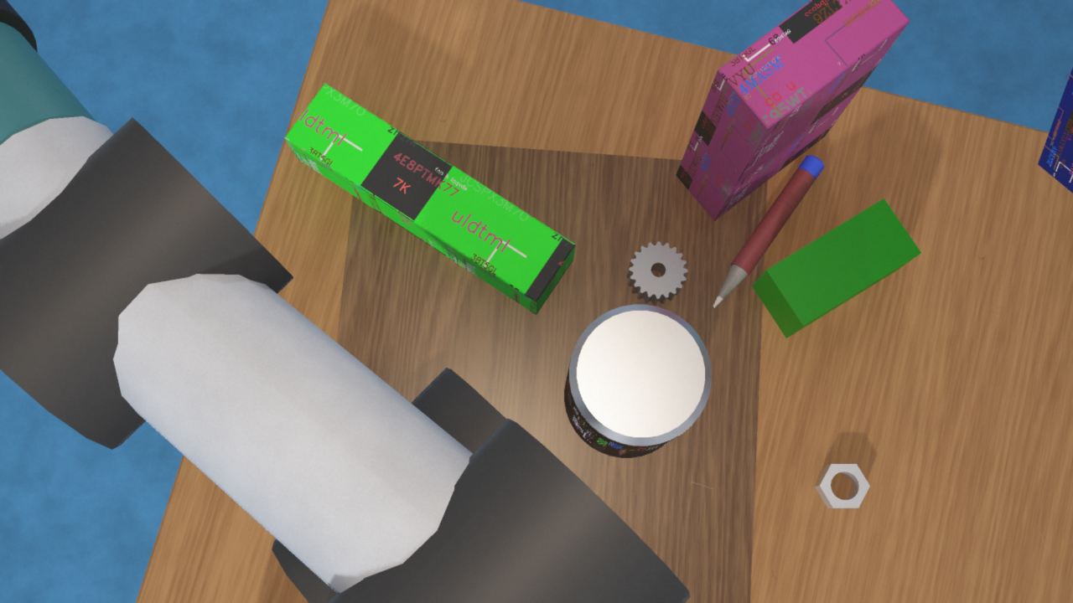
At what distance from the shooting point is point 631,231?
741mm

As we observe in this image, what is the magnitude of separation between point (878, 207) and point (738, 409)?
14.6 cm

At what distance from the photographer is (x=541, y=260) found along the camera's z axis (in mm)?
694

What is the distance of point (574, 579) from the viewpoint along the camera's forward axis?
0.425m

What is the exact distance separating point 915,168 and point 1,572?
3.971ft

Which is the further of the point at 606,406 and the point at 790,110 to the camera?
the point at 606,406

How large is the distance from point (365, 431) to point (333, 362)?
38mm

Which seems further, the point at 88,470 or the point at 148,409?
the point at 88,470

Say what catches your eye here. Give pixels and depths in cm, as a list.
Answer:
- gear [661,264]: 71.7 cm
- nut [856,480]: 70.2 cm

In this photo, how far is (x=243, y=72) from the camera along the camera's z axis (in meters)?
1.578

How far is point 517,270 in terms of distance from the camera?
69.3cm

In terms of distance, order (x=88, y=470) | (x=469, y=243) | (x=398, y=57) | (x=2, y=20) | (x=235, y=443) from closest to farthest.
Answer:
(x=235, y=443) < (x=2, y=20) < (x=469, y=243) < (x=398, y=57) < (x=88, y=470)

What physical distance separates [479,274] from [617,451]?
14.0 centimetres

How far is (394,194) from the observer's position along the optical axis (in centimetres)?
70.1

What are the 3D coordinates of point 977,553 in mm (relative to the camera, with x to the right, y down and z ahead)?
(261, 149, 705)

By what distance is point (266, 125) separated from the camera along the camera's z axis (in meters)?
1.564

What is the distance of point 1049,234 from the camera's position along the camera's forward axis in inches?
29.22

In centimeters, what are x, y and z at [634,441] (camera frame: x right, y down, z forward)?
(5.0, 7.2, 60.9)
